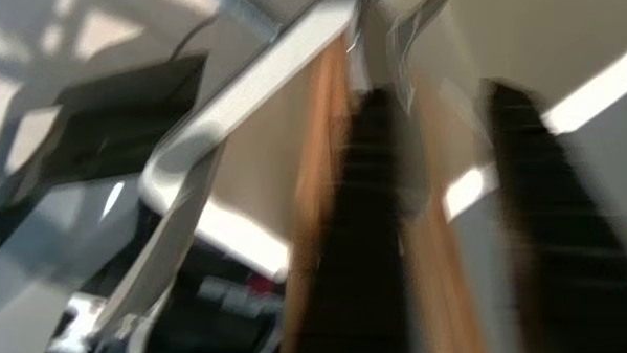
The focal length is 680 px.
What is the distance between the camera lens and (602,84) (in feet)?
0.592

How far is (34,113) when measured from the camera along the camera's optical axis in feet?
2.968

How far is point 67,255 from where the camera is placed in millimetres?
693

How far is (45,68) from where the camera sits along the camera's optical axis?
2.815 feet

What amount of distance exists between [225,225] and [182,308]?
616 millimetres

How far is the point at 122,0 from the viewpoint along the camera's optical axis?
2.596ft

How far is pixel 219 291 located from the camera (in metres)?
0.736

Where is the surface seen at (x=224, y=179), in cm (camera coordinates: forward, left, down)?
(19.4, 2.5, 0.1)

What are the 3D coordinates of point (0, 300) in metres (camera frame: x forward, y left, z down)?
(0.734, 0.316, 0.124)

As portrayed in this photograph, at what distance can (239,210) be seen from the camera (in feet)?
0.651

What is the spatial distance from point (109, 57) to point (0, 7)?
126mm

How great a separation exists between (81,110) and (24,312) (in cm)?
27.8

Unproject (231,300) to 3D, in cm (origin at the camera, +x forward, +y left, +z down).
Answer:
(74.4, 8.5, 13.0)

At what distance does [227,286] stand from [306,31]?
1.932 ft

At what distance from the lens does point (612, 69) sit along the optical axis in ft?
0.588

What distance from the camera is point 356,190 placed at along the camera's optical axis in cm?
10.5
